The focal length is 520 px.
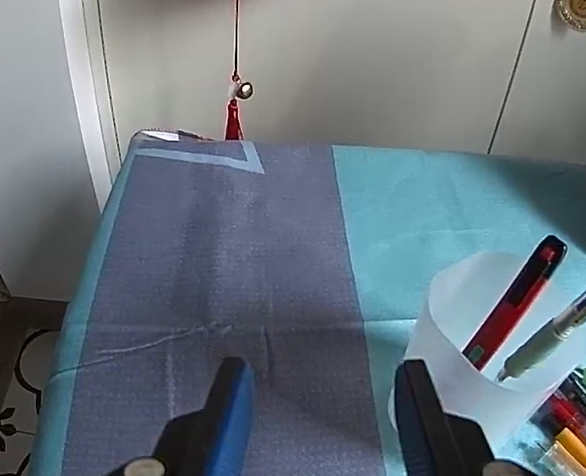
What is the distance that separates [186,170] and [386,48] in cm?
32.2

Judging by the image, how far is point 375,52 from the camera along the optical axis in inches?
23.64

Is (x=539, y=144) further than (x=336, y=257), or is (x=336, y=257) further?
(x=539, y=144)

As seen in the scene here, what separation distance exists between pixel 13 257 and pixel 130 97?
1.193 ft

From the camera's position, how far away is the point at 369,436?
26.2 cm

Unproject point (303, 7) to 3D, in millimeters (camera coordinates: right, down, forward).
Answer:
(9, -267, 562)

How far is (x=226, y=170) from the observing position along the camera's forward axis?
16.38 inches

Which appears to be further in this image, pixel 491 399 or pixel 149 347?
pixel 149 347

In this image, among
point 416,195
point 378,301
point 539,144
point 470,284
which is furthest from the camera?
point 539,144

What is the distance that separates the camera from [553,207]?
1.341 ft

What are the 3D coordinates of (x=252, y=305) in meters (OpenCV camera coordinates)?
(-0.025, 0.042, 0.321)

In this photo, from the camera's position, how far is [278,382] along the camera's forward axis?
0.283 metres

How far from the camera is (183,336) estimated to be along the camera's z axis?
11.82 inches

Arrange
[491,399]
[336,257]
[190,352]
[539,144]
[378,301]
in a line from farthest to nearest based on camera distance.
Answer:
[539,144], [336,257], [378,301], [190,352], [491,399]

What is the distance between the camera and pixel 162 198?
0.387 meters

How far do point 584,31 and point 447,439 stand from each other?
2.120 ft

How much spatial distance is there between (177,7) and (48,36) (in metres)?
0.155

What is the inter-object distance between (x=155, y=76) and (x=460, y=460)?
0.638m

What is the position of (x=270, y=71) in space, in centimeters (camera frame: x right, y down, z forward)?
(-2.9, -20.6, 62.4)

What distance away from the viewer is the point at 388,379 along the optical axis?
28.7 cm

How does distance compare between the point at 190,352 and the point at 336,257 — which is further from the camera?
the point at 336,257

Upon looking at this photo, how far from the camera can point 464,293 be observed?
0.231 metres

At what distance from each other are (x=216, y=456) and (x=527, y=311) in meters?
0.187
